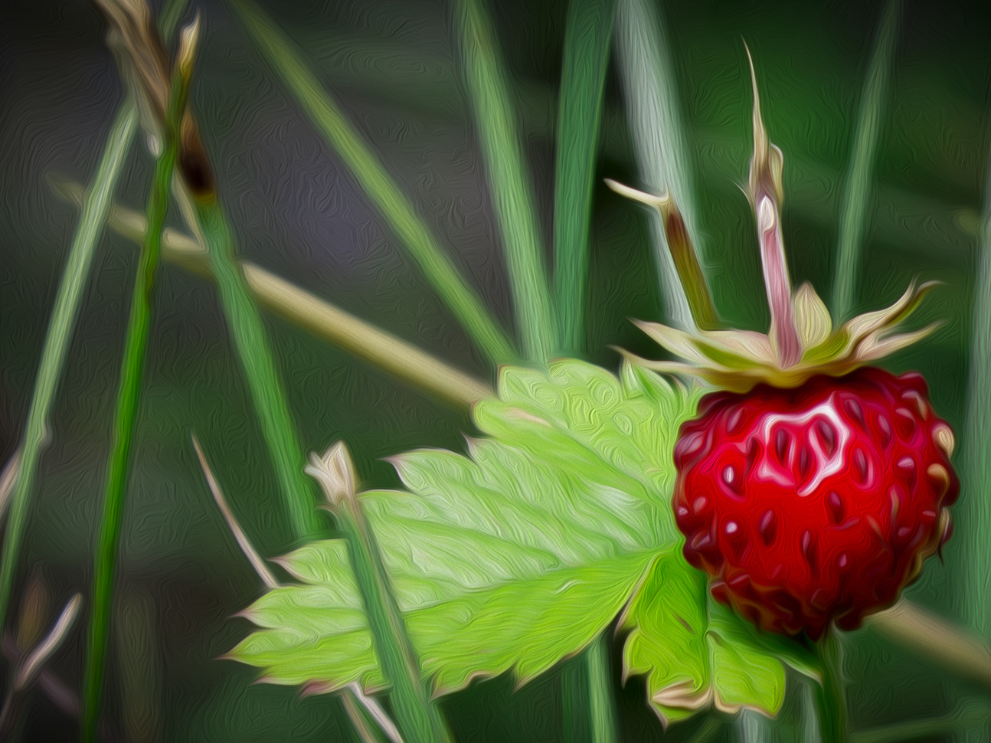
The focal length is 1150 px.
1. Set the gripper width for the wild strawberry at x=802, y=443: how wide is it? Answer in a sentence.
It measures about 11 mm.
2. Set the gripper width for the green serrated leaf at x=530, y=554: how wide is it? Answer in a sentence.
It measures about 14 mm.
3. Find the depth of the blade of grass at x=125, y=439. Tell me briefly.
Roughly 59 mm from the viewpoint.
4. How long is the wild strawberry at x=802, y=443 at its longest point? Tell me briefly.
Around 23 mm, longest side.
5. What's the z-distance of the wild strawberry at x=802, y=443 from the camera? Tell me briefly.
Around 48 mm.
